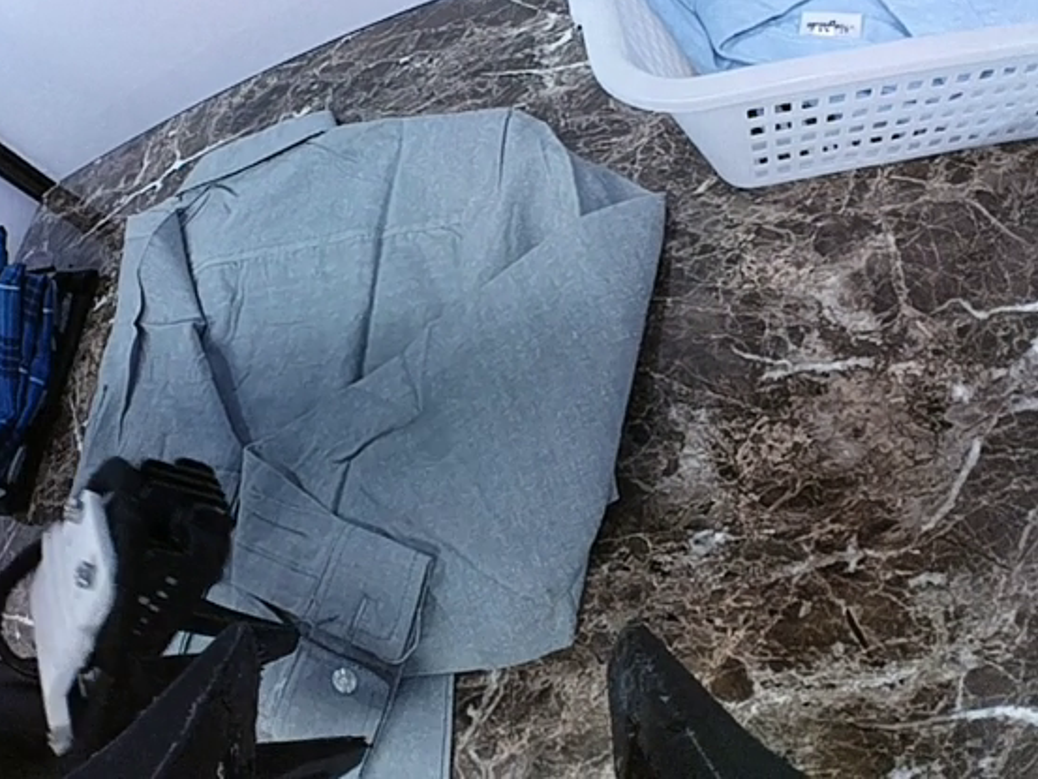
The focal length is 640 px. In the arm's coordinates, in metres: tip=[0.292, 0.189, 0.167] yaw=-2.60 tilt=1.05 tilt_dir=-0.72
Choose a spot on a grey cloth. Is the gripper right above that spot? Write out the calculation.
Grey cloth: pixel (380, 320)
Going straight down, the gripper lands at: (629, 652)
Gap right in the image ≈ -0.113 m
Gap up in the image ≈ 0.174 m
Image right, in the arm's axes = (cos(yaw), sin(yaw)) = (cos(-2.60), sin(-2.60)) = (-0.857, -0.516)
Image up, in the arm's axes = (-sin(yaw), cos(yaw)) = (0.516, -0.857)
Move = gap right × image right + gap up × image up = -0.113 × (-0.857, -0.516) + 0.174 × (0.516, -0.857) = (0.187, -0.091) m
Goal = tip + move = (0.292, 0.189) + (0.187, -0.091) = (0.479, 0.098) m
Length of the move = √(0.187² + (-0.091)²) = 0.208 m
Lined up (within 0.02 m)? 0.208 ≥ 0.02, so no
